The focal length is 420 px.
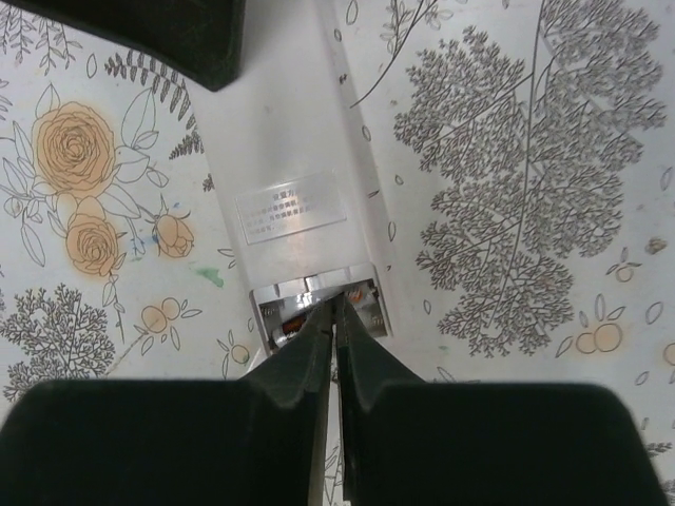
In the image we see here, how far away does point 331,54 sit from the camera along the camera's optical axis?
149mm

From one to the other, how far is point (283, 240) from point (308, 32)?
2.83 inches

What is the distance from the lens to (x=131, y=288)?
183 mm

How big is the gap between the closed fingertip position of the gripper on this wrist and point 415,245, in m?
0.041

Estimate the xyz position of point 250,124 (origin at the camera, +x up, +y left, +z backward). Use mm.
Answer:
(46, 31, -144)

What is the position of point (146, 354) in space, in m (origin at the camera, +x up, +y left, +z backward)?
(-0.044, 0.087, -0.187)

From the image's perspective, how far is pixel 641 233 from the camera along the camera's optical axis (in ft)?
0.481

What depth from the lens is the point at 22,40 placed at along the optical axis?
0.173m

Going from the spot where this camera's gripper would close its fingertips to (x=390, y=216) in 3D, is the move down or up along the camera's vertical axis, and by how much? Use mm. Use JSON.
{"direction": "up", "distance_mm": 35}

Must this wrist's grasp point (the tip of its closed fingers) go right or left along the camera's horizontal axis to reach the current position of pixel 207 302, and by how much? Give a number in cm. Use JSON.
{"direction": "left", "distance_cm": 5.5}

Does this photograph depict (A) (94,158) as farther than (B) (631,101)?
Yes

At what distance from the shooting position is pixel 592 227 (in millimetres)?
149

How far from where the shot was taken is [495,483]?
0.096 ft

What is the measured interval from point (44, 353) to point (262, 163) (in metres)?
0.146

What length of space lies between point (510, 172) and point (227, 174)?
0.103 meters

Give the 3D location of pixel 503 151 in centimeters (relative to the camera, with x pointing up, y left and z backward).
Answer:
(3.9, -6.0, -15.0)

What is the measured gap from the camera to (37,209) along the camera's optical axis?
184 millimetres

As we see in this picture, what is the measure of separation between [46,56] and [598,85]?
0.708 feet

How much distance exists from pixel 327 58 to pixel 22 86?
0.136 metres

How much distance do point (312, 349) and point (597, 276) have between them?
0.115 m

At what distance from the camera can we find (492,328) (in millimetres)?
160

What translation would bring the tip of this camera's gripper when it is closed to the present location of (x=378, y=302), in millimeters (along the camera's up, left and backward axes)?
(2, -17, -8)

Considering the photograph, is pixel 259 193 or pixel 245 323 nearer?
pixel 259 193

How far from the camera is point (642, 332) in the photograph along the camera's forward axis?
15.2cm

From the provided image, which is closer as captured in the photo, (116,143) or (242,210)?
(242,210)
